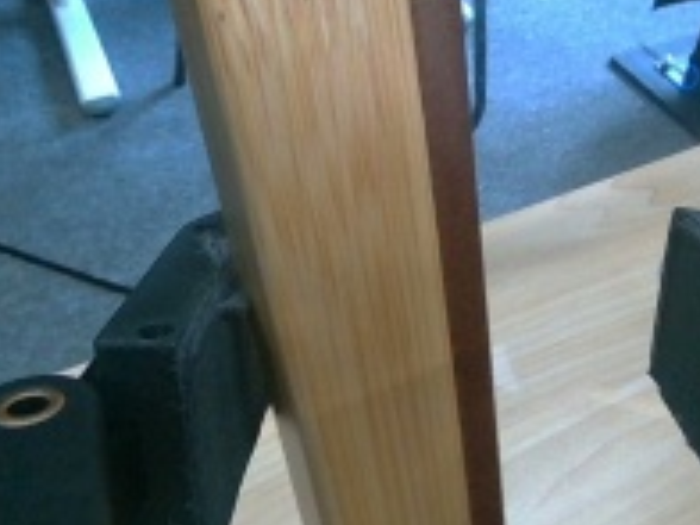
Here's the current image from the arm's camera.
1. the spot at (119, 287) vs the spot at (80, 37), which is further away
The spot at (80, 37)
2. Checking: how far is the spot at (12, 73) from my camera right now in feet?
5 ft
3. What distance separates the spot at (8, 48) from the camera in feet?
5 ft
4. What is the distance between the camera and the spot at (126, 94) in feet?
5 ft
5. What's the range from the camera to the spot at (19, 98) in feet?
5 ft
6. what depth is the spot at (48, 101) at
In feet, please.
5 ft
